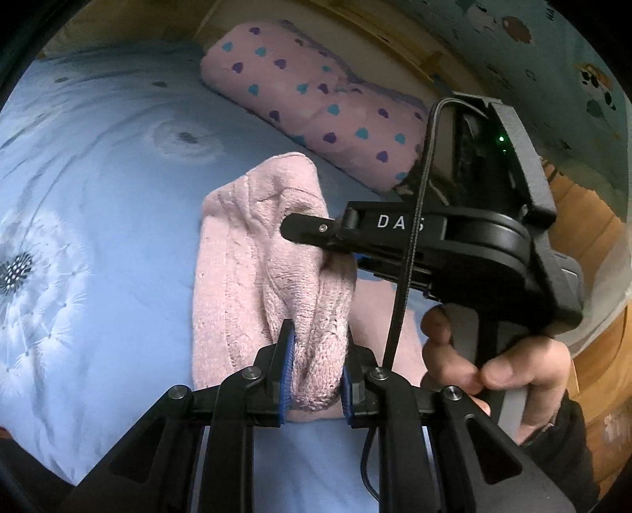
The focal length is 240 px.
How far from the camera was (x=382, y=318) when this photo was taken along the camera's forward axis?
387 millimetres

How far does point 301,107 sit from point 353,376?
795 mm

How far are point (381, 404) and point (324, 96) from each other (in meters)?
0.828

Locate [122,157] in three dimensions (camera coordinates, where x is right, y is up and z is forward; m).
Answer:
(-0.300, 0.164, 0.260)

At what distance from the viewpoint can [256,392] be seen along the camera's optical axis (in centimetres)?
7.2

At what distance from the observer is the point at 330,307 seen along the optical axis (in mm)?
119

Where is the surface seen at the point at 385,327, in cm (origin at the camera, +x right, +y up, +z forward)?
(11.4, -10.5, 37.7)

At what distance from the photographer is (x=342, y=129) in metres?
0.698

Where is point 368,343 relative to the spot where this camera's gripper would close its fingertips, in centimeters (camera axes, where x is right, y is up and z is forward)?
(7.6, -8.0, 20.1)

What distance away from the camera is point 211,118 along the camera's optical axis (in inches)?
20.08

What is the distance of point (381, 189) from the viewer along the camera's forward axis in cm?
87.1

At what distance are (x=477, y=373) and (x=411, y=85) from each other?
4.773ft

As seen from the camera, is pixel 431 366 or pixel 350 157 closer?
pixel 431 366

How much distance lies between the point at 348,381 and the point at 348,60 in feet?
4.701

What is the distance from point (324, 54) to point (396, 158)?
488 mm

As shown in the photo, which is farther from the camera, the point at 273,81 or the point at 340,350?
the point at 273,81

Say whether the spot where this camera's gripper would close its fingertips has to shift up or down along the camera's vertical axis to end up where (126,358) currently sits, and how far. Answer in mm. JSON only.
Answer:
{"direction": "down", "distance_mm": 46}

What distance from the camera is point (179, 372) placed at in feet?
0.570

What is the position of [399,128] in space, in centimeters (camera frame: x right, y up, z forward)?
(29.0, 46.9, 71.5)

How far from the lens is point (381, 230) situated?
9.9 centimetres

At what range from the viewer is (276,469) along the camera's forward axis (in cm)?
16.3

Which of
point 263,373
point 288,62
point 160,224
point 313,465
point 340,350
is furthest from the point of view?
point 288,62

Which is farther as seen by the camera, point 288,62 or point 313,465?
point 288,62

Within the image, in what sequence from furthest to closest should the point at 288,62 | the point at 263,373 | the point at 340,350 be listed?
the point at 288,62 → the point at 340,350 → the point at 263,373

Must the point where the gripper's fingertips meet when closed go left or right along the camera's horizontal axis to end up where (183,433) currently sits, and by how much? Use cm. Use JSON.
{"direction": "left", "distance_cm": 3.9}

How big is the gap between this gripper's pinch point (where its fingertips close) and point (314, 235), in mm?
52

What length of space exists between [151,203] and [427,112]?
3.391 feet
